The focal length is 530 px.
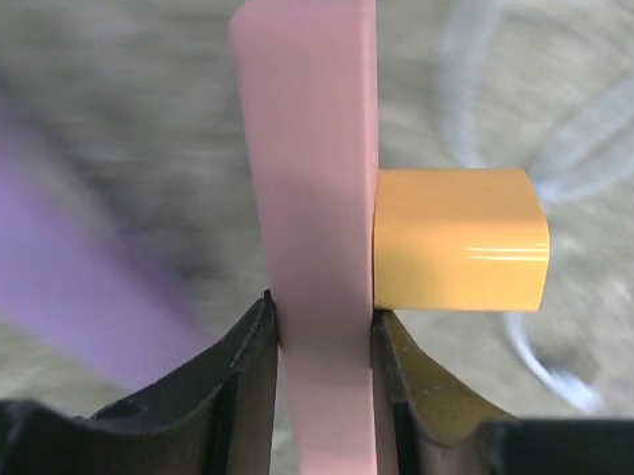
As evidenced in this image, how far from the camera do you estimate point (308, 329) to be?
0.140 m

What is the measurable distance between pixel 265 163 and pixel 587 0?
8.54 inches

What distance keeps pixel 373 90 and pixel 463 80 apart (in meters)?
0.143

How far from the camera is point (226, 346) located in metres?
0.107

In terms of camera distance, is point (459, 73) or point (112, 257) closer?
point (112, 257)

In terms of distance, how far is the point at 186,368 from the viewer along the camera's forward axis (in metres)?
0.096

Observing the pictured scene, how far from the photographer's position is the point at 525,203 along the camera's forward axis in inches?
5.19

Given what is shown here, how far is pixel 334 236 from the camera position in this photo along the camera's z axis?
0.124 metres

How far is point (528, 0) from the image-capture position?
0.238m

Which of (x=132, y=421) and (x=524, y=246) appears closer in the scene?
(x=132, y=421)

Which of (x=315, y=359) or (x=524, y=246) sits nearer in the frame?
(x=524, y=246)

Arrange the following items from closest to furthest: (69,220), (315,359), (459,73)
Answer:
(315,359) → (69,220) → (459,73)

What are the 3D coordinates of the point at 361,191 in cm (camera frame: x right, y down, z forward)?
(1.0, -1.0, 11.7)

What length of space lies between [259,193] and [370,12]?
46mm

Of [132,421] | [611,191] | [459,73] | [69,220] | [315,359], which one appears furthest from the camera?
[611,191]

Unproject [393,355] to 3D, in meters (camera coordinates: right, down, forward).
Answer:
(0.015, 0.023, 0.100)

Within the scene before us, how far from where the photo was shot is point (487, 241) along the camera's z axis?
123 millimetres

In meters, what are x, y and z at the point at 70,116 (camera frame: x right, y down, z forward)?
(-0.088, -0.043, 0.195)

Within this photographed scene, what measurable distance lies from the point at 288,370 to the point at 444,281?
5.2cm

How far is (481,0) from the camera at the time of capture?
0.755ft

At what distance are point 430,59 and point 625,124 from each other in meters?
0.137

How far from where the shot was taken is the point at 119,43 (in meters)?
0.191

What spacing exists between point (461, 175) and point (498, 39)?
0.127 meters
